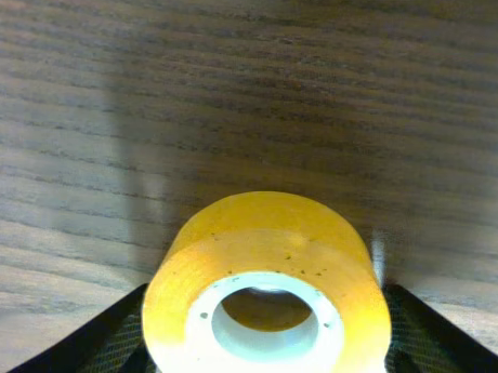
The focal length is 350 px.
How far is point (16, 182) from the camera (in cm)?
8.8
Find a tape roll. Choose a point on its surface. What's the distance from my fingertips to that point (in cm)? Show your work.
Where the fingertips would meet: pixel (266, 302), depth: about 9.5 cm
Tape roll: pixel (264, 303), depth: about 9.5 cm
Forward = object depth - fingertip depth = 9.5 - 9.5 = 0.0 cm
Right of the fingertips: about 0.0 cm
Down from the fingertips: about 0.0 cm
Straight-line distance = sqrt(forward^2 + right^2 + down^2) = sqrt(0.0^2 + 0.0^2 + 0.0^2) = 0.0 cm
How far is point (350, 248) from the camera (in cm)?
7.5
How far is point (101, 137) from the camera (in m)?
0.082
